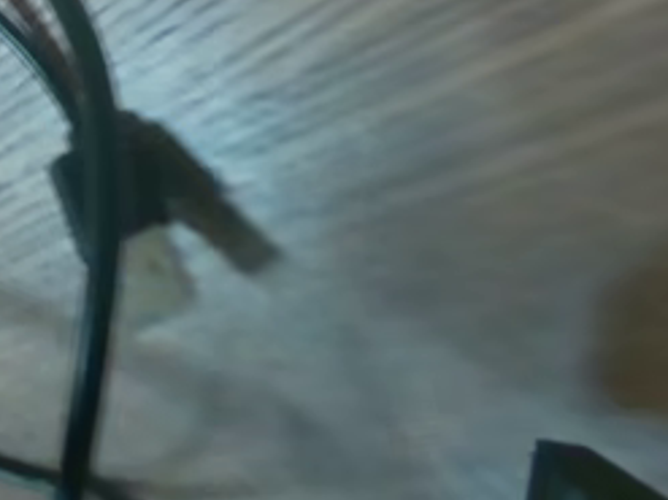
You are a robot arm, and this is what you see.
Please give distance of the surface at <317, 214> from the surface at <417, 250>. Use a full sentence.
distance from the surface at <317, 214> to the surface at <417, 250> is roughly 0.015 metres

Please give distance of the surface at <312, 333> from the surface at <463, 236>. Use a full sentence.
distance from the surface at <312, 333> to the surface at <463, 236> is roughly 0.028 metres

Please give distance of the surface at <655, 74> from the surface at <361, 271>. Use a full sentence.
distance from the surface at <655, 74> to the surface at <361, 271> is roughly 0.044 metres

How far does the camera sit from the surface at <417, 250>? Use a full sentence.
The camera is separated from the surface at <417, 250> by 0.117 metres.

